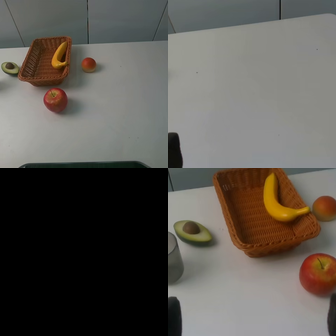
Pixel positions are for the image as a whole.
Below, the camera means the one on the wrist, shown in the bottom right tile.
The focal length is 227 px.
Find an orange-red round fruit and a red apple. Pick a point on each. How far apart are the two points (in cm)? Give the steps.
Orange-red round fruit: pixel (325, 208), depth ≈ 58.1 cm
Red apple: pixel (321, 273), depth ≈ 42.6 cm
Difference in the image plane ≈ 16.0 cm
Depth difference = 58.1 − 42.6 = 15.5 cm
Distance = √(difference in the image plane² + depth difference²) = √(16.0² + 15.5²) = 22.3 cm
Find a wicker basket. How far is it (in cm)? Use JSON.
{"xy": [274, 247], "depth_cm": 46.4}
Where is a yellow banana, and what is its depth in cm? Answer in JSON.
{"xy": [276, 201], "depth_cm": 56.7}
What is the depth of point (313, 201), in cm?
65.7
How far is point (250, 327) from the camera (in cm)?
41.9
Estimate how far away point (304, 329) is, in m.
0.422
